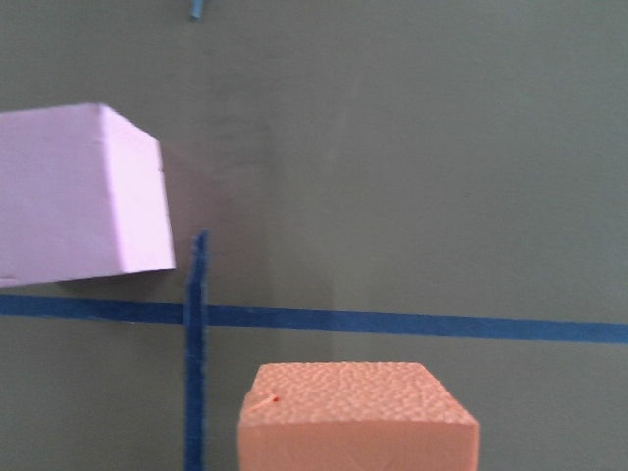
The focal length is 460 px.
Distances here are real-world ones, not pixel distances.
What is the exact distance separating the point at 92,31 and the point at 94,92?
0.102ft

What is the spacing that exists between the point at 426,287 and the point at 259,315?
83mm

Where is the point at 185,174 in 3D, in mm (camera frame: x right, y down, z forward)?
(-63, -31, 224)

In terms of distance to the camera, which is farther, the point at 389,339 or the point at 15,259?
the point at 389,339

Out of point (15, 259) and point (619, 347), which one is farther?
point (619, 347)

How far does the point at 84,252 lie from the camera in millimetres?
162

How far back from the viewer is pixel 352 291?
0.732 feet

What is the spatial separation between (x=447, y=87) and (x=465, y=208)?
61mm

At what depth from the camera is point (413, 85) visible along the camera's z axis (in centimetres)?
22.7

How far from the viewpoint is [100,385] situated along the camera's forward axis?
0.220 meters

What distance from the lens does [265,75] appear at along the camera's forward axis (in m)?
0.227

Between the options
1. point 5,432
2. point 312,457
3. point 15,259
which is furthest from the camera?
point 5,432

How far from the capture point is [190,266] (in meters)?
0.222

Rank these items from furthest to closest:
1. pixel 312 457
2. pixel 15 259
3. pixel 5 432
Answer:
pixel 5 432, pixel 15 259, pixel 312 457

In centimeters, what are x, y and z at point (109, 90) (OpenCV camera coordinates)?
(-10.1, -7.3, 22.5)

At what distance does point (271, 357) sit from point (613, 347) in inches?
6.65

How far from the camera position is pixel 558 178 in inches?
8.94

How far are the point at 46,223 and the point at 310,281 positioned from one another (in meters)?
0.115

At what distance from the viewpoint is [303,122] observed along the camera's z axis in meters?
0.226

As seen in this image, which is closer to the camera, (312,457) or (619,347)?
(312,457)

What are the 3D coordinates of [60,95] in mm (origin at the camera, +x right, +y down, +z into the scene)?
(-126, -70, 225)

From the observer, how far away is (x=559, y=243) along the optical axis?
226 millimetres
